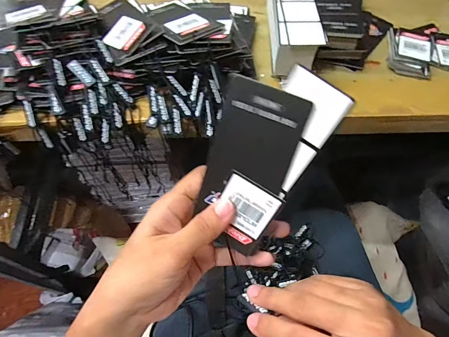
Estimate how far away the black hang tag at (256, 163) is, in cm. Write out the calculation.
Edges: (278, 89), (230, 246)
True size: about 10.2 cm
Size in the image = sqrt((278 - 230)^2 + (246 - 89)^2) = 164 px
Focal length: about 320 px
Distance = focal length * true size / size in the image = 320 * 10.2 / 164 = 19.9 cm
